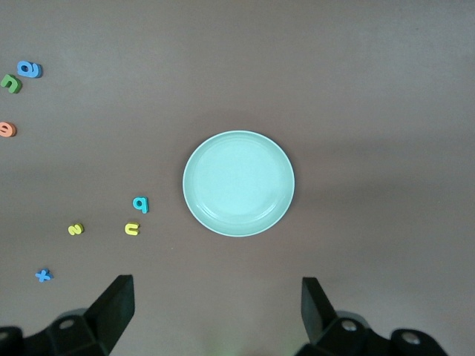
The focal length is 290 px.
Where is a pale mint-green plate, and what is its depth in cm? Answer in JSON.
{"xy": [238, 176], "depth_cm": 52.6}
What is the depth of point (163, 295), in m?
0.602
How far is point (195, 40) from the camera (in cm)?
46.4
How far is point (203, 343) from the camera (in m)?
0.639
